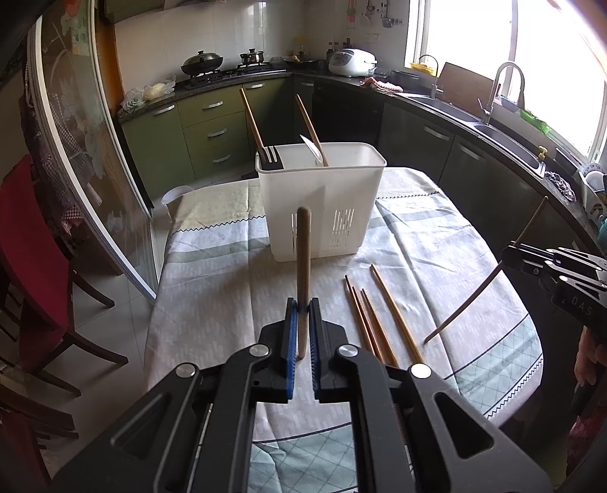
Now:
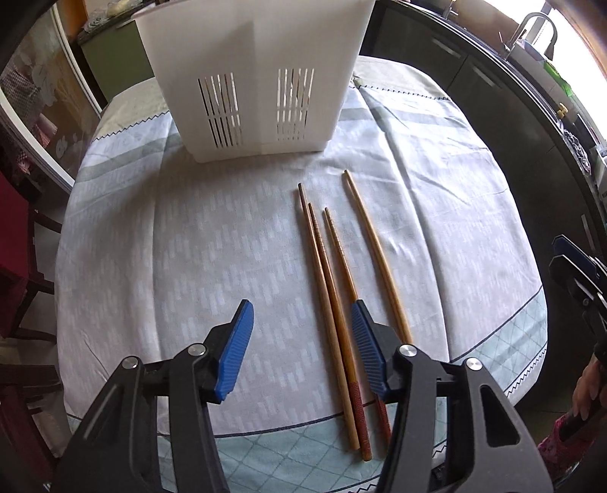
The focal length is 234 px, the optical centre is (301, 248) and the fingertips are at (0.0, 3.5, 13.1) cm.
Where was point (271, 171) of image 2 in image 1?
[326, 268]
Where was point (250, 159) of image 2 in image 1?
[311, 260]
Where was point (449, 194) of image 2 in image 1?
[440, 268]
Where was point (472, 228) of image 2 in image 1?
[459, 287]
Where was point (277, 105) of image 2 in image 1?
[332, 229]
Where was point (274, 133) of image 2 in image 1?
[329, 245]
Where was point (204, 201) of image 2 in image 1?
[286, 287]
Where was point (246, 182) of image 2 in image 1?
[311, 275]
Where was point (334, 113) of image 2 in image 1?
[363, 231]
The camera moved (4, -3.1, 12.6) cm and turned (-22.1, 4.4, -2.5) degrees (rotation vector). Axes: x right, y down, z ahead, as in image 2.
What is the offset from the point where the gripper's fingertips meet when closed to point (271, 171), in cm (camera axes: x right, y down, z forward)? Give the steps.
Same point in image 1: (326, 268)
Lens distortion: small
Without the rotation = (326, 268) rotated by (22.1, -4.4, 2.5) degrees = (310, 176)
Shift in x = 310 − 271 = 39 px
Pixels from centre = 310 − 301 = 9 px
Depth = (focal length × move right − pixels from centre × move ahead) ÷ shift = (234 × 4 − 9 × 12.6) ÷ 39 = (936 − 113.4) ÷ 39 = 822.6 ÷ 39 = 21.1 cm
Right of the camera ≈ -2.8 cm
Down from the camera ≈ -7.3 cm
Offset = (right, down, depth) − fingertips = (-2.8, -7.3, 21.1) − (0.0, 3.5, 13.1) = (-2.8, -10.8, 8.0) cm
Between the fingers? no
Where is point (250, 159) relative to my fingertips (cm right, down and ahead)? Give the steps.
Same point in image 1: (311, 260)
Lens distortion: too large to triangulate
Estimated depth ≈ 20.5 cm
Right of the camera ≈ -4.8 cm
Down from the camera ≈ -8.4 cm
Offset = (right, down, depth) − fingertips = (-4.8, -8.4, 20.5) − (0.0, 3.5, 13.1) = (-4.8, -11.9, 7.4) cm
Between the fingers? no
